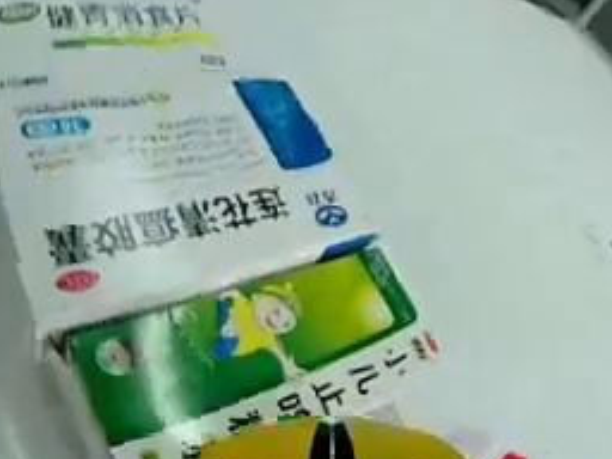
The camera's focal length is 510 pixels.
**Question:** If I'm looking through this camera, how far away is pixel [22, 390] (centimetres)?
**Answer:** 15.1cm.

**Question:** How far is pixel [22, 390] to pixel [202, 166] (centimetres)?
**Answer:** 10.2cm.

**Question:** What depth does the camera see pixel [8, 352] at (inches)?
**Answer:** 6.1in.

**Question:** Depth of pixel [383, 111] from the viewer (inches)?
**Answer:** 13.9in.

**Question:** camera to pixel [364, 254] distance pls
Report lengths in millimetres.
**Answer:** 179mm.

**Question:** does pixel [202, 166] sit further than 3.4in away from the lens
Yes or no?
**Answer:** Yes.

